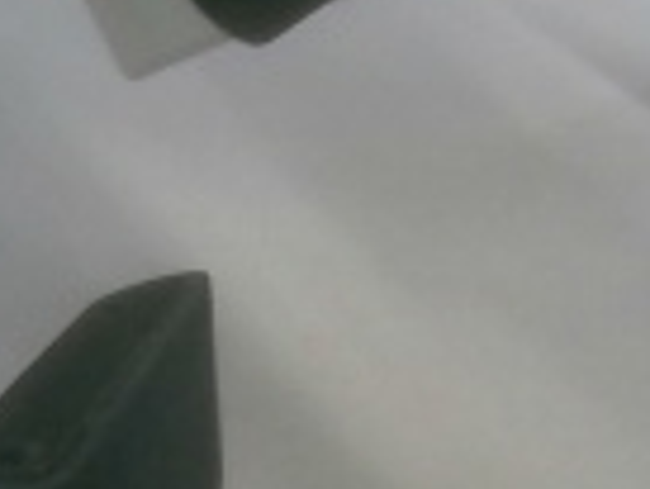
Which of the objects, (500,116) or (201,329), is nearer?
(201,329)

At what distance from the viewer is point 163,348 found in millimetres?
88

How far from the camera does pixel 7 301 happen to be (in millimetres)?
255

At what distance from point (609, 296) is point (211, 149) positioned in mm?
116

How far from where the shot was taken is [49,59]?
1.058 feet

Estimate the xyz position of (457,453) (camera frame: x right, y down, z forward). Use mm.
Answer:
(29, 44, 216)

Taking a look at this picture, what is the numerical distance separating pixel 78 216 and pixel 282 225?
53 mm

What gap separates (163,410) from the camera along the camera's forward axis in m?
0.087

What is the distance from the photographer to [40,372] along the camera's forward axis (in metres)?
0.084

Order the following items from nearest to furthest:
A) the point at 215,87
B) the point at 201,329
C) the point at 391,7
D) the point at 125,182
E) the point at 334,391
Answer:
the point at 201,329
the point at 334,391
the point at 125,182
the point at 215,87
the point at 391,7

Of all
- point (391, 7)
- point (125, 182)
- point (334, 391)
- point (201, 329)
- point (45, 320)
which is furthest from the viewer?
point (391, 7)

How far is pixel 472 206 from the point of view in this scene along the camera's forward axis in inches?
10.59

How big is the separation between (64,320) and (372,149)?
0.094m

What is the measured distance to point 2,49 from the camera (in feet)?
1.074

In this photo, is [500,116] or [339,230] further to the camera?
[500,116]

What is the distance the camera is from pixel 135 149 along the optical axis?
0.292m

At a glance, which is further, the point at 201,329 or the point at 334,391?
the point at 334,391

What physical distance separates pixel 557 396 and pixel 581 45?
0.448 ft

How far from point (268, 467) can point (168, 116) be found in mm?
122

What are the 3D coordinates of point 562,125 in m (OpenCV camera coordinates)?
(0.068, -0.034, 0.291)

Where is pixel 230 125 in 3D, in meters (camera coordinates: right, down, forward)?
(-0.026, -0.033, 0.298)

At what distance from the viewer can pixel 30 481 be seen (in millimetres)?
68

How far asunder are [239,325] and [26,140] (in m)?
0.094
